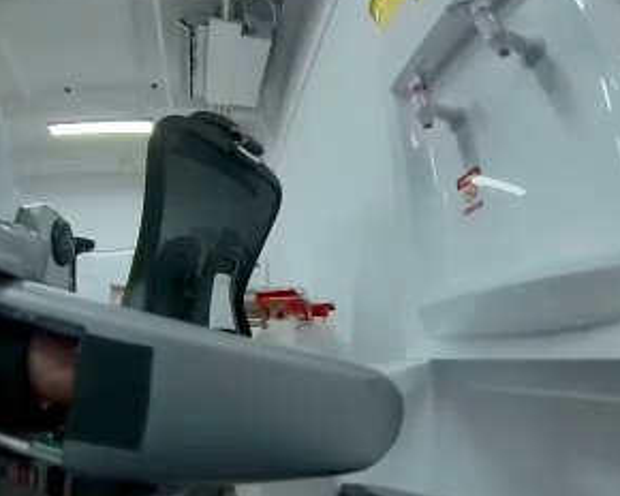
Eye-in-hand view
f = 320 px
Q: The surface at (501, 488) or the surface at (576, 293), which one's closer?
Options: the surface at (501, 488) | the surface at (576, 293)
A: the surface at (576, 293)
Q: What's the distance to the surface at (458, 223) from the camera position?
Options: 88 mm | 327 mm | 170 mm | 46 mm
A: 327 mm
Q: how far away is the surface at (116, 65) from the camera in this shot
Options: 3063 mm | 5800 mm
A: 3063 mm
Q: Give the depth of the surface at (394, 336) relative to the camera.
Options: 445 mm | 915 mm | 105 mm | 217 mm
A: 915 mm
